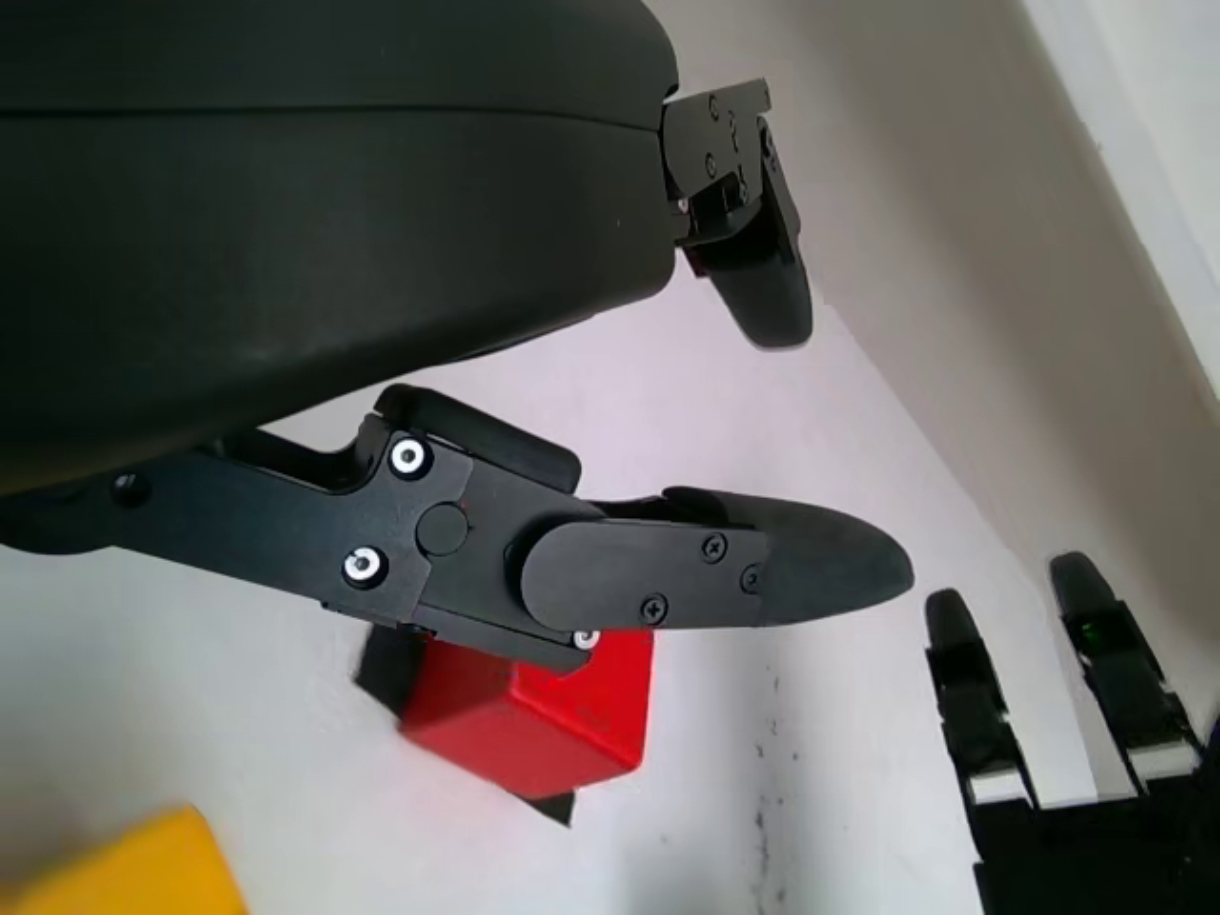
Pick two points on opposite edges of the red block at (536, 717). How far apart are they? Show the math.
True size ≈ 6.4 cm
Edge pixels: (402, 725), (646, 711)
Size in the image = √((646 - 402)² + (725 - 711)²) = 244 px
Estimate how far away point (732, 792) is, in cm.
29.7
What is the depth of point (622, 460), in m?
0.31
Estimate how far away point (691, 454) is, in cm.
35.2
